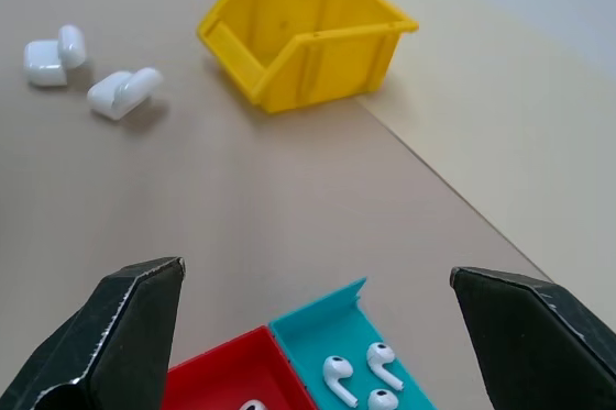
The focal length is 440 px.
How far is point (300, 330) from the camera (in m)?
0.261
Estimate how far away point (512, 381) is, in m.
0.078
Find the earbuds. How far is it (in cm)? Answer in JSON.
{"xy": [383, 402], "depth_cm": 23.5}
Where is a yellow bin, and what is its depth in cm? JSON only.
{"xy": [307, 39], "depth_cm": 34.8}
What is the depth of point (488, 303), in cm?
8.6
